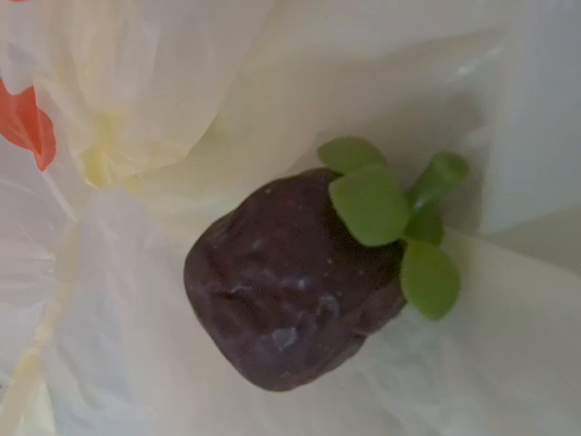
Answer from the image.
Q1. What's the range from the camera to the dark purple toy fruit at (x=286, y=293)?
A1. The range from the camera to the dark purple toy fruit at (x=286, y=293) is 0.13 m.

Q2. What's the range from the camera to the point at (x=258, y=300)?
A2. The range from the camera to the point at (x=258, y=300) is 0.13 m.

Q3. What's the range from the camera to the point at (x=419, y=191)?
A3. The range from the camera to the point at (x=419, y=191) is 0.14 m.

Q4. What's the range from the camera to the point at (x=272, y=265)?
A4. The range from the camera to the point at (x=272, y=265) is 0.13 m.

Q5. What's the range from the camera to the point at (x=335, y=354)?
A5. The range from the camera to the point at (x=335, y=354) is 0.13 m.

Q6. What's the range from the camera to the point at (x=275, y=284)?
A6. The range from the camera to the point at (x=275, y=284) is 0.13 m.

